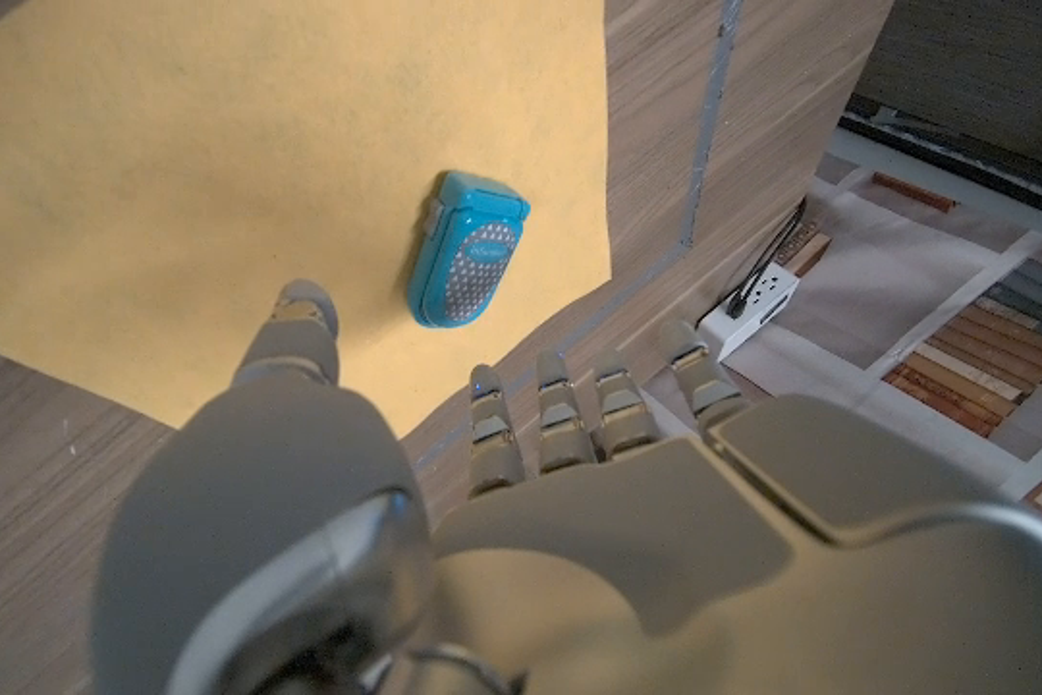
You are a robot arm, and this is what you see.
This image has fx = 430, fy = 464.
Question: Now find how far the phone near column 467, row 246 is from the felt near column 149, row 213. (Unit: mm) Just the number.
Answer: 144

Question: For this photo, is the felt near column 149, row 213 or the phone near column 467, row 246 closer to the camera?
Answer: felt

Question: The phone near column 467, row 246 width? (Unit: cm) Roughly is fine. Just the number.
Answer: 5

